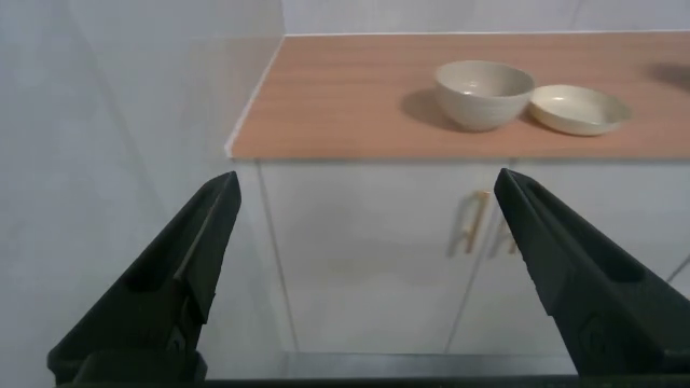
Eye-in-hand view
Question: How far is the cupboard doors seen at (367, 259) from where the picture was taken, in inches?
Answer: Judging by eye, the cupboard doors seen at (367, 259) are 27.0 inches from the camera.

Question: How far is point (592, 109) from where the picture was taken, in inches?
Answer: Judging by eye, point (592, 109) is 22.9 inches from the camera.

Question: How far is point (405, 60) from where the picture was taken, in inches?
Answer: Judging by eye, point (405, 60) is 30.9 inches from the camera.

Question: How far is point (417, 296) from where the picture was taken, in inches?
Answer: Judging by eye, point (417, 296) is 30.4 inches from the camera.

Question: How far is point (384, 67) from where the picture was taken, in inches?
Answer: Judging by eye, point (384, 67) is 29.9 inches from the camera.

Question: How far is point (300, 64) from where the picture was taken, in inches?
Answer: Judging by eye, point (300, 64) is 29.8 inches from the camera.

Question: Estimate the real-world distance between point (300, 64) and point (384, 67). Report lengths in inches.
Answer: Point (300, 64) and point (384, 67) are 7.1 inches apart.

